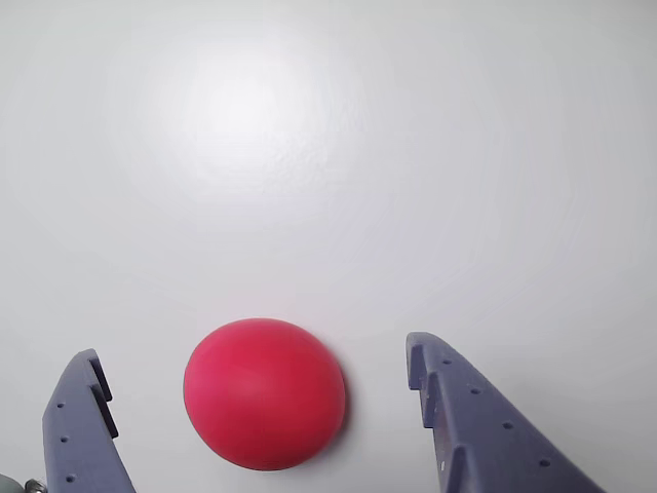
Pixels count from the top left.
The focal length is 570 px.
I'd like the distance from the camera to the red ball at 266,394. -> 19.0 cm.
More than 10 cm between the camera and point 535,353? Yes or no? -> Yes.
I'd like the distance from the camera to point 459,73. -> 24.9 cm.
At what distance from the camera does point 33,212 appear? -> 24.0 cm.
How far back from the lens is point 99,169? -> 24.2 cm.
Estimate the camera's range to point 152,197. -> 24.3 cm.
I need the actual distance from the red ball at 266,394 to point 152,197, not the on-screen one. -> 11.1 cm.
